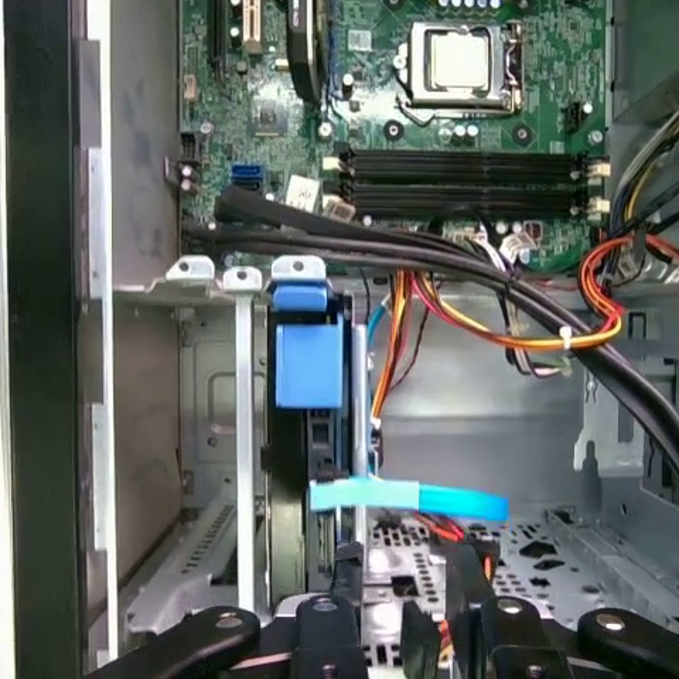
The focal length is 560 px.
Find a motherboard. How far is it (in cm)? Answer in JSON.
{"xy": [384, 112], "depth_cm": 32.0}
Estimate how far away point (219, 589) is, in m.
0.213
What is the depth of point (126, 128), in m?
0.238
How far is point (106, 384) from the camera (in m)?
0.167
